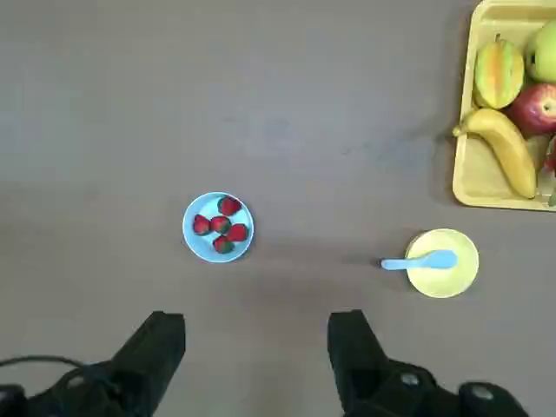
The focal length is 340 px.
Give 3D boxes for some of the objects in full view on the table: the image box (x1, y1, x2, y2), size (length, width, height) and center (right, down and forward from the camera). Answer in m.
- light blue bowl: [182, 192, 254, 263], [0.121, 0.114, 0.039], [-0.103, 0.032, 0.590] m
- yellow bowl: [406, 228, 479, 298], [0.113, 0.113, 0.043], [0.279, 0.092, 0.580] m

